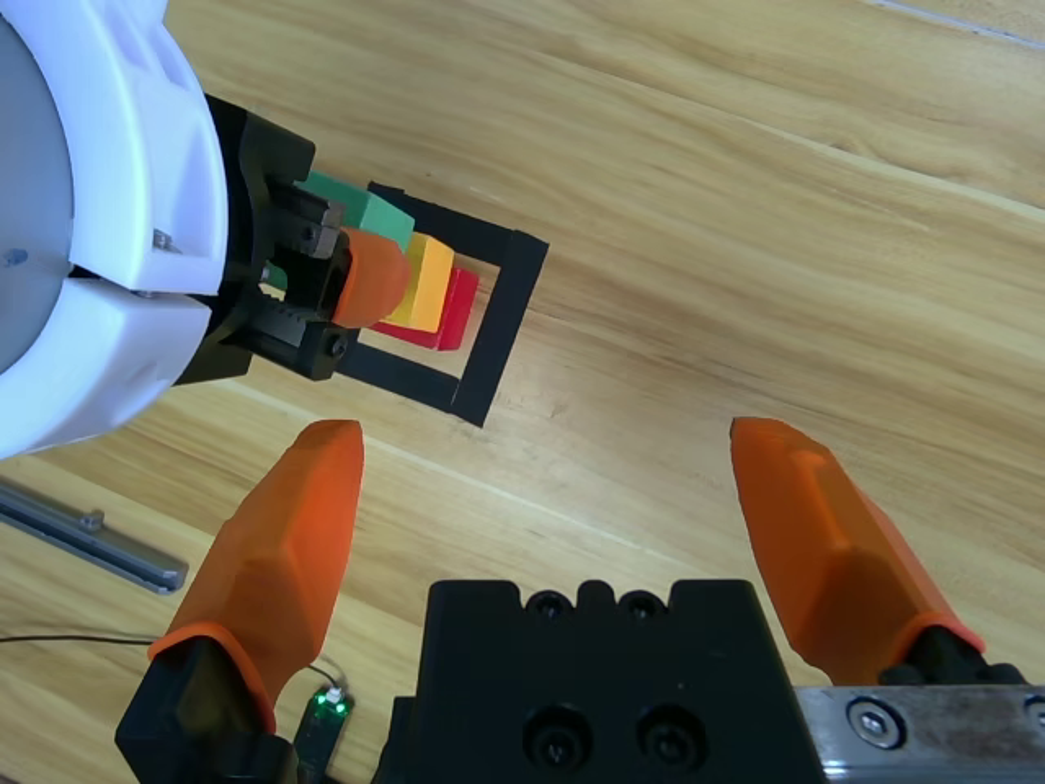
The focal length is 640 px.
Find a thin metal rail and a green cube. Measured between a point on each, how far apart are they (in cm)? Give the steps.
Thin metal rail: at (80, 538), depth ~ 37.3 cm
Green cube: at (381, 216), depth ~ 21.8 cm
Gap across the image ~ 25.5 cm
Depth gap = 37.3 - 21.8 = 15.5 cm
Total distance = sqrt(gap across the image**2 + depth gap**2) = sqrt(25.5**2 + 15.5**2) = 29.8 cm
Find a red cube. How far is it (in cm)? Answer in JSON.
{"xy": [456, 309], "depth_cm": 31.0}
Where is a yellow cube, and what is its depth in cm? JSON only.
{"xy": [428, 280], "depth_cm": 26.6}
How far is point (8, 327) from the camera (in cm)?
9.5
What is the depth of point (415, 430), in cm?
34.9
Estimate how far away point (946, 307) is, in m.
0.30
